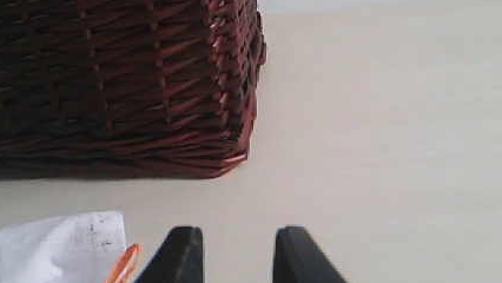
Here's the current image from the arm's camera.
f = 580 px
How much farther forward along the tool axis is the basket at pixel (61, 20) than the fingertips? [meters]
0.263 m
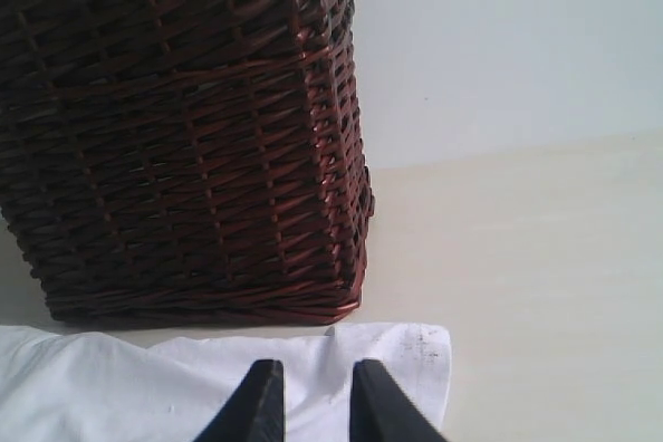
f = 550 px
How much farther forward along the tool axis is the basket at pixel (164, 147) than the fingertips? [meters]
0.270 m
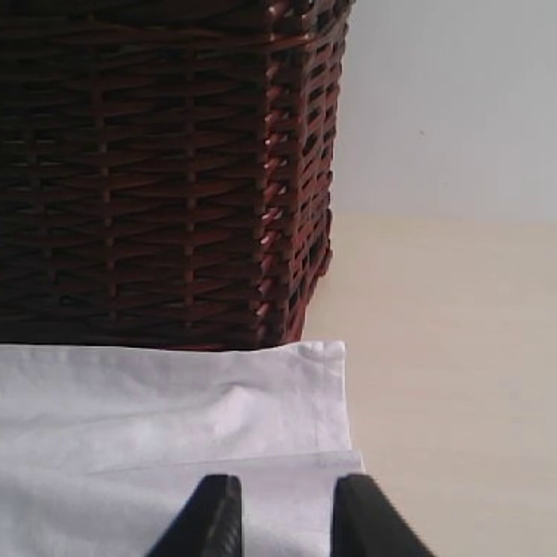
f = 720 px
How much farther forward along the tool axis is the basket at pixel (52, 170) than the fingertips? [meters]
0.277 m
